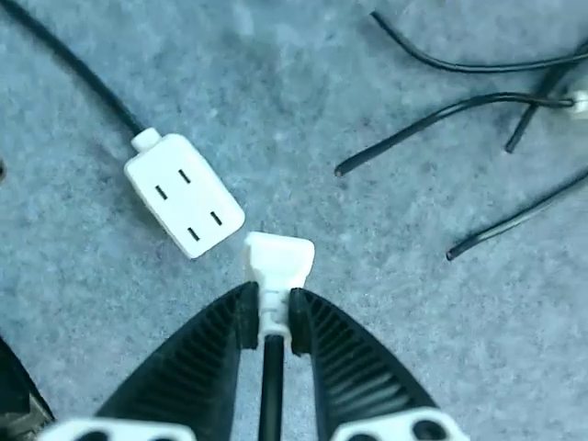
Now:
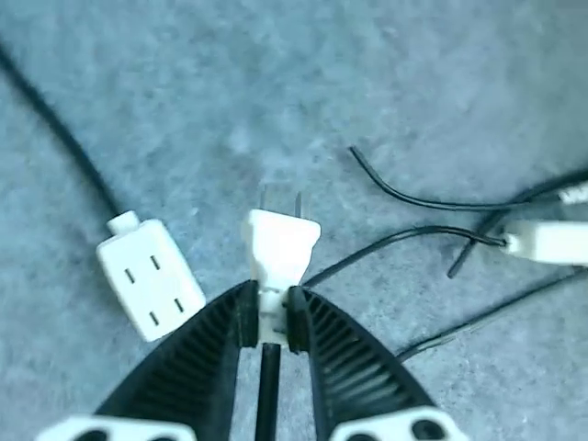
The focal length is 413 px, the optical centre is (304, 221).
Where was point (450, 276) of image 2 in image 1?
[509, 151]
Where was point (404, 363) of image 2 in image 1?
[460, 255]
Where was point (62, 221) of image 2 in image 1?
[84, 139]
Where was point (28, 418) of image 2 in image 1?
[90, 334]
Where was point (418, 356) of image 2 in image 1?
[479, 246]
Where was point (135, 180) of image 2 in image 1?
[148, 86]
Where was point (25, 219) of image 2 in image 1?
[49, 140]
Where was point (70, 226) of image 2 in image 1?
[91, 141]
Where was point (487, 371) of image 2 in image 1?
[558, 258]
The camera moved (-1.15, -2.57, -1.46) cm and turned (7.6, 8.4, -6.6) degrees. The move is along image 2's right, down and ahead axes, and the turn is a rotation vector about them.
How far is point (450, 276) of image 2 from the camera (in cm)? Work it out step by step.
Same point in image 1: (509, 151)
Lens distortion: small
Corrected for the turn = (509, 151) rotated by (-7.6, -8.4, 6.6) degrees = (440, 228)
Disparity in y = 228 - 276 = -48 px
Pixels from centre = 228 - 221 = 7 px
Depth = (focal length * move down - pixels from centre * move ahead) / disparity = (413 * (-2.57) - 7 * (-1.46)) / (-48) = (-1061.41 - (-10.22)) / (-48) = -1051.19 / (-48) = 21.9 cm
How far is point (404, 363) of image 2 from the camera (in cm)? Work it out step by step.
Same point in image 1: (460, 255)
Lens distortion: small
Corrected for the turn = (460, 255) rotated by (-7.6, -8.4, 6.6) degrees = (389, 322)
Disparity in y = 322 - 363 = -41 px
Pixels from centre = 322 - 221 = 101 px
Depth = (focal length * move down - pixels from centre * move ahead) / disparity = (413 * (-2.57) - 101 * (-1.46)) / (-41) = (-1061.41 - (-147.46)) / (-41) = -913.95 / (-41) = 22.3 cm
